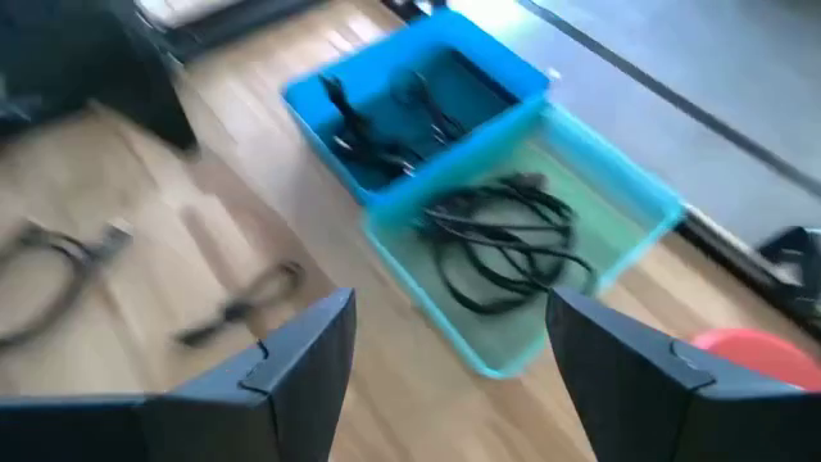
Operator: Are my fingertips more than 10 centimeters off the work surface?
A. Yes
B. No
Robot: A
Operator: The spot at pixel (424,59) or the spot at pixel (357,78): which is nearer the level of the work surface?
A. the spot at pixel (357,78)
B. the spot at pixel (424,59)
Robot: B
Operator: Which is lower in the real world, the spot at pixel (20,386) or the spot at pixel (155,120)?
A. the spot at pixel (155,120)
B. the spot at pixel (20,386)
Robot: B
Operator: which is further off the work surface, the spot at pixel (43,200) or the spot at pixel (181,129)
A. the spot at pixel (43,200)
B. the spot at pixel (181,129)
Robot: B
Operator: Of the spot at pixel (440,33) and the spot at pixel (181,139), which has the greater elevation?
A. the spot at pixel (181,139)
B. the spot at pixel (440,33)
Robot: A
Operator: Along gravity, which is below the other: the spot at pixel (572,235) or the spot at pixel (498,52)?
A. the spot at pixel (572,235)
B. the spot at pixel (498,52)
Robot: A
